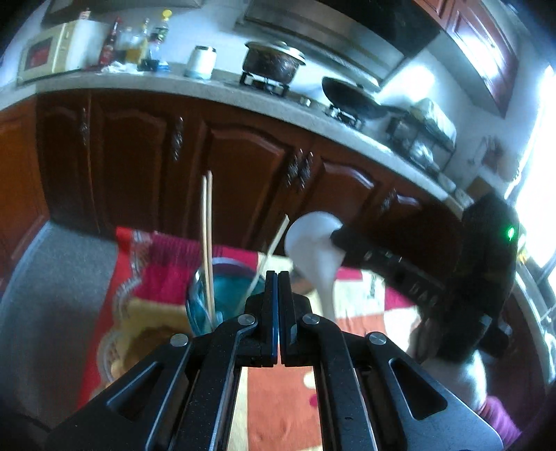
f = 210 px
Any idea how far the surface at [332, 232] is from the surface at [327, 128]?
A) 21 inches B) 31 inches
A
Answer this for the image: the surface at [184, 67] closer to the camera than the surface at [327, 128]?
A) Yes B) No
B
Which sits further from the lens, the surface at [131, 162] or the surface at [253, 284]?
A) the surface at [131, 162] B) the surface at [253, 284]
A
